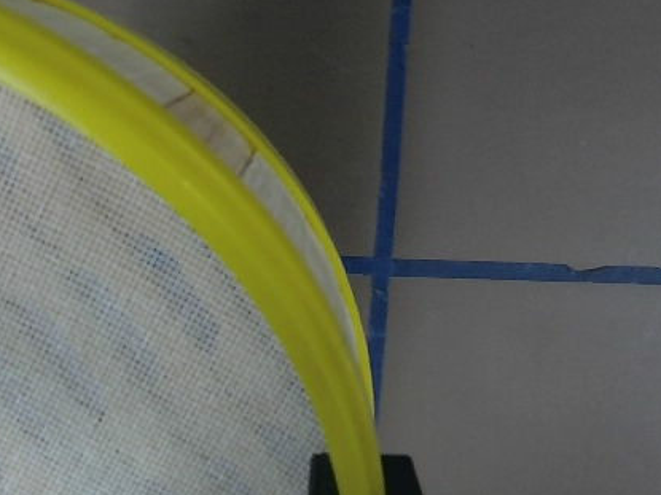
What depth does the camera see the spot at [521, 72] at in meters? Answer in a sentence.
I'd estimate 0.385 m.
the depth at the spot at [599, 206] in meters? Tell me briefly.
About 0.403 m from the camera.
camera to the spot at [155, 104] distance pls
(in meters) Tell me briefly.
About 0.117 m.
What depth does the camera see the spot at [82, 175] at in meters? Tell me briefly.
Roughly 0.149 m from the viewpoint.
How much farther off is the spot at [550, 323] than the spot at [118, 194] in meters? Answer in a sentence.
It's 0.266 m farther away.
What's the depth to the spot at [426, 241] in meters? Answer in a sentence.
That's 0.400 m.
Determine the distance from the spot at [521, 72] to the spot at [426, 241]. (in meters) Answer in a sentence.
It comes to 0.100 m.
